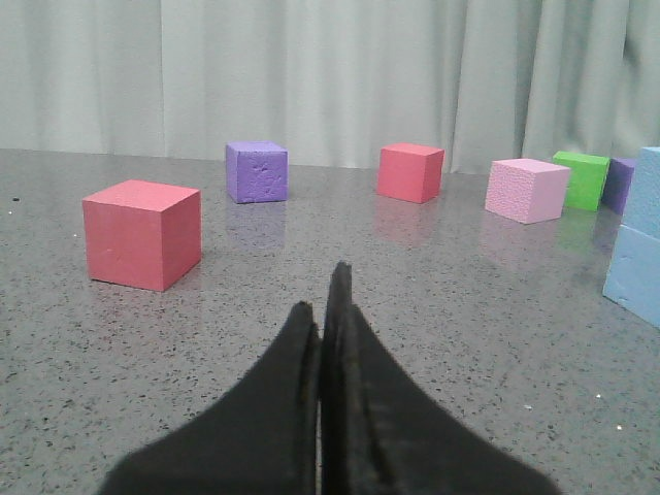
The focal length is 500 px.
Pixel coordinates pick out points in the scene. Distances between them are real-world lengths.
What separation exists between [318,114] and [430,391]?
56.3cm

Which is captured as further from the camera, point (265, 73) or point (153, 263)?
point (265, 73)

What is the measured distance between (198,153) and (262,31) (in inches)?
8.03

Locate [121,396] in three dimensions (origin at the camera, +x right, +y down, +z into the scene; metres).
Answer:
(-0.105, 0.086, 0.256)

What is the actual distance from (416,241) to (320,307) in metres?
0.17

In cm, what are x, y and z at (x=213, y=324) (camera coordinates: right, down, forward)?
(-7.5, 6.4, 32.5)

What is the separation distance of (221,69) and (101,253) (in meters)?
0.45

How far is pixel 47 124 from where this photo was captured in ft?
2.50

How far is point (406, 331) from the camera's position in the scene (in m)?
0.33

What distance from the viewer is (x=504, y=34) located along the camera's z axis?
2.406 ft

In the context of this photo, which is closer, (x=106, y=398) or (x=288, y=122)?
(x=106, y=398)

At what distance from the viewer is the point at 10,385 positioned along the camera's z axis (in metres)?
0.26

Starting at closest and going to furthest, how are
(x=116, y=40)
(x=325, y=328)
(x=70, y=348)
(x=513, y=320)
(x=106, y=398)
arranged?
(x=325, y=328)
(x=106, y=398)
(x=70, y=348)
(x=513, y=320)
(x=116, y=40)

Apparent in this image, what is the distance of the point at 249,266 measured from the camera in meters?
0.41

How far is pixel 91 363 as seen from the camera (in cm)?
28.0

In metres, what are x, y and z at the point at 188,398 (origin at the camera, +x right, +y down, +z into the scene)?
(-0.072, 0.088, 0.257)

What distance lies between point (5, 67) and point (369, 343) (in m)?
0.84

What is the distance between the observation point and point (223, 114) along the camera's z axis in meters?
0.76

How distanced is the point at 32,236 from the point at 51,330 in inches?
6.82

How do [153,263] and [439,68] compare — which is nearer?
[153,263]

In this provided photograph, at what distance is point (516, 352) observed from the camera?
31.6cm

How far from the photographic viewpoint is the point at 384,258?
0.45 metres

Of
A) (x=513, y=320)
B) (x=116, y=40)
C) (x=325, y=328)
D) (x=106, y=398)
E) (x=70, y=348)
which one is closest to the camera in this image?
(x=325, y=328)
